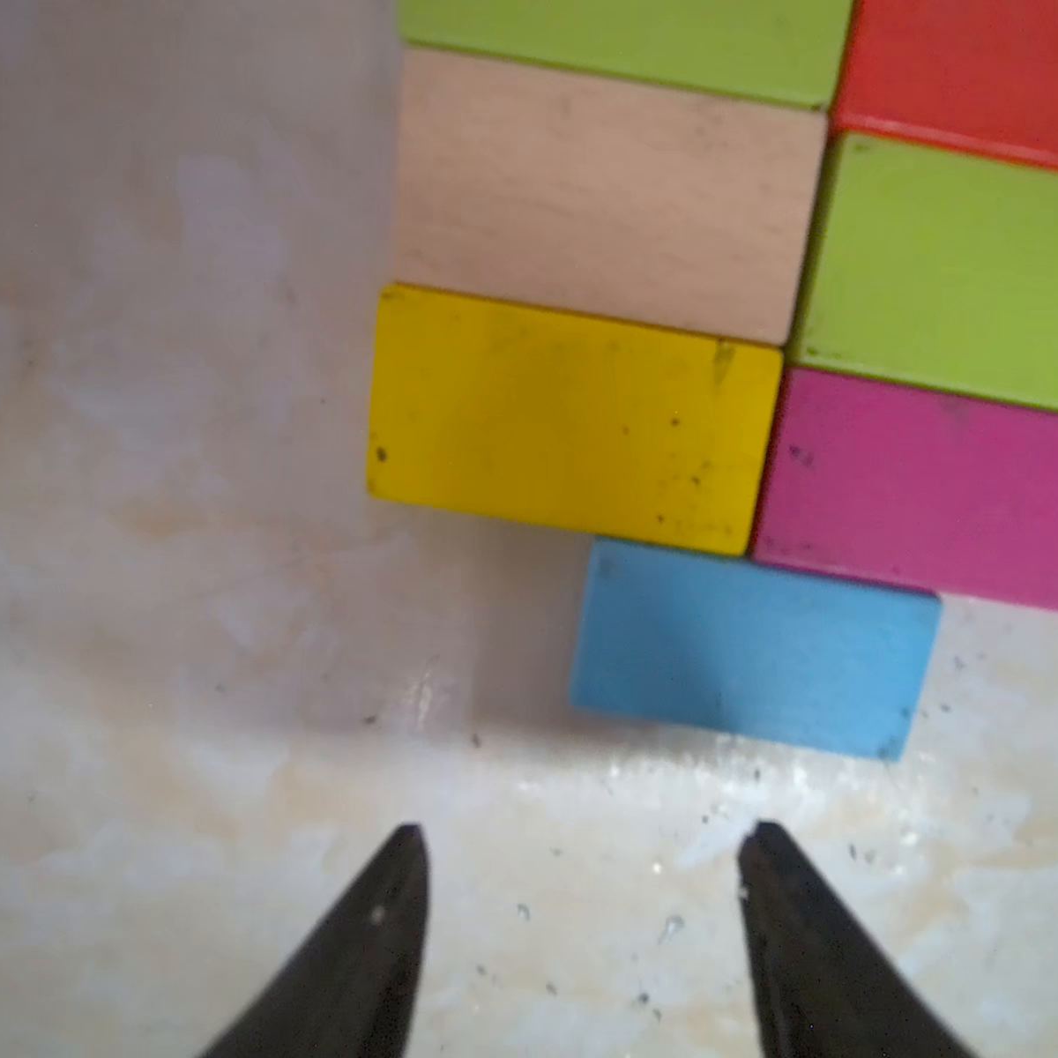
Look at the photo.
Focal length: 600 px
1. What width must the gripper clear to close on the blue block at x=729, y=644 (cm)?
2.7 cm
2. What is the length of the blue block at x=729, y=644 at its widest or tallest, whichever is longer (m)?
0.057 m
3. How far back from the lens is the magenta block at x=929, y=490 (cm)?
9.2 cm
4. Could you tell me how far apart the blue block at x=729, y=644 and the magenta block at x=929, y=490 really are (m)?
0.038 m
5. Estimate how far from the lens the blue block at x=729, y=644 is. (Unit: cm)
9.9 cm
